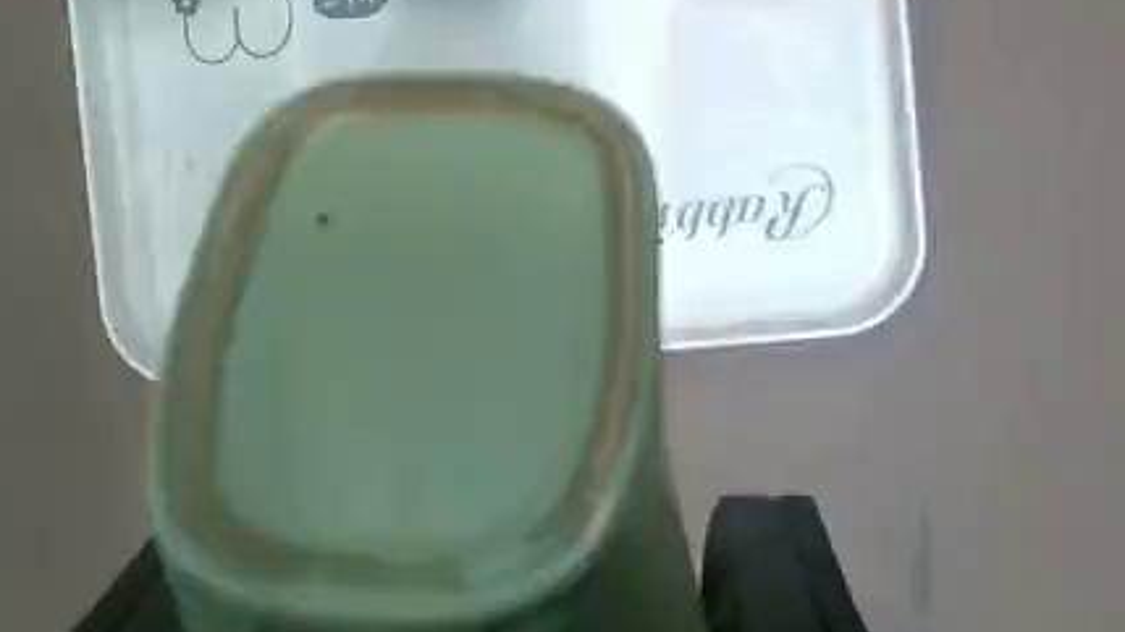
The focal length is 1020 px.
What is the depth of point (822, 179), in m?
0.376
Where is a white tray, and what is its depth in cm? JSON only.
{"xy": [753, 59], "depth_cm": 37.5}
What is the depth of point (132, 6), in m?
0.384
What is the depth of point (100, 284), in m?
0.378
